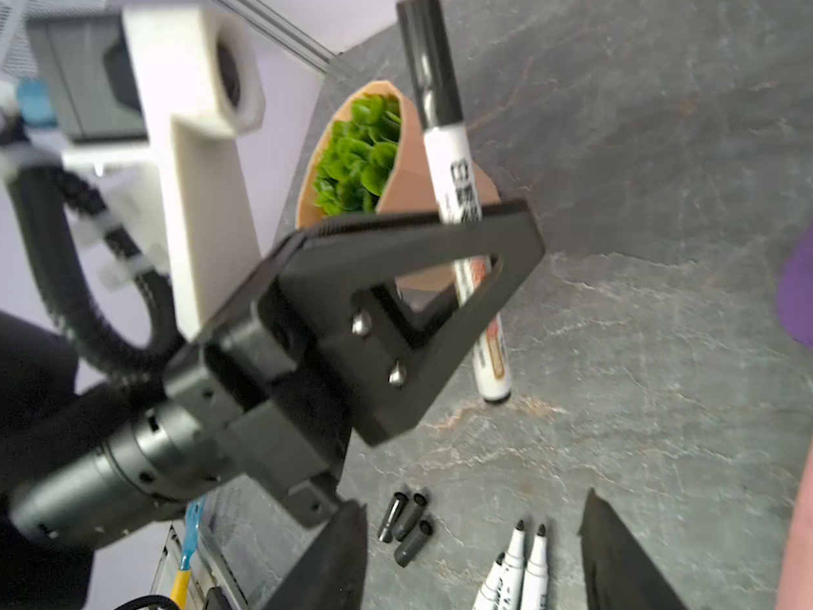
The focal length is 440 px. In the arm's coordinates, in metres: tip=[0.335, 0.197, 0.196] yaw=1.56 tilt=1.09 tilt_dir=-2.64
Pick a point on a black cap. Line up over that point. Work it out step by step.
Black cap: pixel (420, 16)
Going straight down, the gripper lands at: (717, 498)
Offset right in the image ≈ 0.005 m, ignoring height (the point only appears left of the landing spot because of the viewpoint)
Offset up in the image ≈ 0.121 m
Image right, in the arm's axes = (cos(yaw), sin(yaw)) = (cos(1.56), sin(1.56)) = (0.011, 1.000)
Image up, in the arm's axes = (-sin(yaw), cos(yaw)) = (-1.000, 0.011)
Move = offset right · image right + offset up · image up = 0.005 · (0.011, 1.000) + 0.121 · (-1.000, 0.011) = (-0.121, 0.006) m
New position = tip + move = (0.335, 0.197) + (-0.121, 0.006) = (0.214, 0.203) m
Distance to move = √((-0.121)² + 0.006²) = 0.121 m
Lined up already (within 0.02 m)? 0.121 ≥ 0.02, so no
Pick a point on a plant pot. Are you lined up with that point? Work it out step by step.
Plant pot: pixel (407, 195)
Going straight down, the gripper lands at: (717, 498)
Offset right in the image ≈ -0.118 m
Offset up in the image ≈ 0.167 m
Image right, in the arm's axes = (cos(yaw), sin(yaw)) = (cos(1.56), sin(1.56)) = (0.011, 1.000)
Image up, in the arm's axes = (-sin(yaw), cos(yaw)) = (-1.000, 0.011)
Move = offset right · image right + offset up · image up = -0.118 · (0.011, 1.000) + 0.167 · (-1.000, 0.011) = (-0.168, -0.116) m
New position = tip + move = (0.335, 0.197) + (-0.168, -0.116) = (0.167, 0.081) m
Distance to move = √((-0.168)² + (-0.116)²) = 0.204 m
Lined up (within 0.02 m)? 0.204 ≥ 0.02, so no
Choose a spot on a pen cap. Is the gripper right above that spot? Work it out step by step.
Pen cap: pixel (420, 534)
Going straight down, the gripper lands at: (717, 498)
Offset right in the image ≈ -0.209 m
Offset up in the image ≈ -0.025 m
Image right, in the arm's axes = (cos(yaw), sin(yaw)) = (cos(1.56), sin(1.56)) = (0.011, 1.000)
Image up, in the arm's axes = (-sin(yaw), cos(yaw)) = (-1.000, 0.011)
Move = offset right · image right + offset up · image up = -0.209 · (0.011, 1.000) + (-0.025) · (-1.000, 0.011) = (0.023, -0.209) m
New position = tip + move = (0.335, 0.197) + (0.023, -0.209) = (0.358, -0.012) m
Distance to move = √(0.023² + (-0.209)²) = 0.210 m
Lined up (within 0.02 m)? 0.210 ≥ 0.02, so no
